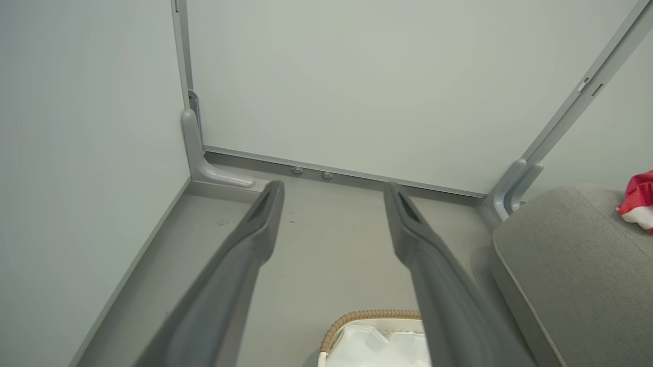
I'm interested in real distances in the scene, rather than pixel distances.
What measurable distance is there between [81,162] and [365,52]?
1.765 feet

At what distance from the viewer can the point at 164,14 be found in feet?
1.231

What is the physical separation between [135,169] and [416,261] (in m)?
0.452

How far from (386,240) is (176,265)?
1.701ft

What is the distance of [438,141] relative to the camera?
2.327 feet

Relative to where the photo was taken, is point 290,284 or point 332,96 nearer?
point 290,284

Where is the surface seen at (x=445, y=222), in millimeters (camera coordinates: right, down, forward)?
(388, 151, 801)

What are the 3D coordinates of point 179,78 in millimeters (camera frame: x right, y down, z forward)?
(-280, -188, 465)

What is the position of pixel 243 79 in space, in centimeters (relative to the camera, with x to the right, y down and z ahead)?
(-19.8, -23.3, 58.9)

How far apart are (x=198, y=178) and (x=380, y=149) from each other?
495 mm

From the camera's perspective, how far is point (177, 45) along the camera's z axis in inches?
17.14

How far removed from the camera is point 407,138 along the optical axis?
700 mm

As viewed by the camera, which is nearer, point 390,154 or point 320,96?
point 320,96

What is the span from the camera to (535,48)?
55.2 cm

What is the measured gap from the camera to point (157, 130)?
42.7 centimetres

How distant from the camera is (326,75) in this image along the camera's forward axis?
588 mm

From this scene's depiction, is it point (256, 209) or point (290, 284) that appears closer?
point (256, 209)

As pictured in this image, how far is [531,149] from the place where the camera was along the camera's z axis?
72.8cm

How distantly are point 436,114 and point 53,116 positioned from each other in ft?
2.343

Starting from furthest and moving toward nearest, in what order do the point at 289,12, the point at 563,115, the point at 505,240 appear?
the point at 563,115 > the point at 505,240 > the point at 289,12

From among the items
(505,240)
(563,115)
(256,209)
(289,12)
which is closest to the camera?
(256,209)

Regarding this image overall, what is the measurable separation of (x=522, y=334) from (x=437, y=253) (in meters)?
0.671

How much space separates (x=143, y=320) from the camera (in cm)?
42.8
